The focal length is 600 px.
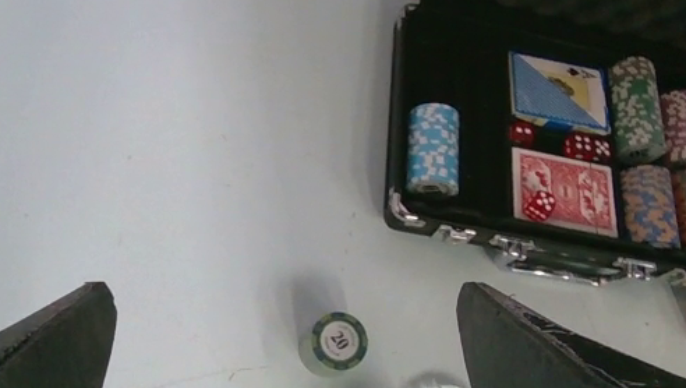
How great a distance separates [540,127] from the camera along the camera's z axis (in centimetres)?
53.6

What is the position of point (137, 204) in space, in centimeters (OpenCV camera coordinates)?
(-15.5, 0.8, 43.7)

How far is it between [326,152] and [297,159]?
0.085 feet

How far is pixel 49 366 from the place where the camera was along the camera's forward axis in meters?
0.10

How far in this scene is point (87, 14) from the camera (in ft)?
1.60

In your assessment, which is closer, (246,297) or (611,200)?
(246,297)

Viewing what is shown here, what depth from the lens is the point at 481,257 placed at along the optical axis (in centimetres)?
49.7

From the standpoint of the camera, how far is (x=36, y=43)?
46.7 centimetres

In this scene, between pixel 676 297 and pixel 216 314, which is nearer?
pixel 216 314

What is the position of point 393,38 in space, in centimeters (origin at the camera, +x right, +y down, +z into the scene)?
(4.3, -13.6, 54.2)

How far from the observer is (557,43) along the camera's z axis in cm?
55.4

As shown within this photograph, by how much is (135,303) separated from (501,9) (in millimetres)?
398

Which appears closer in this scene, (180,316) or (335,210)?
(180,316)

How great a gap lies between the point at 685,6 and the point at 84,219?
53.4 cm

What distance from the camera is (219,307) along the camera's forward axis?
42.4cm

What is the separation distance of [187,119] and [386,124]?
0.552 feet

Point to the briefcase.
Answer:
[476,232]

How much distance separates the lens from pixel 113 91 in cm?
46.8
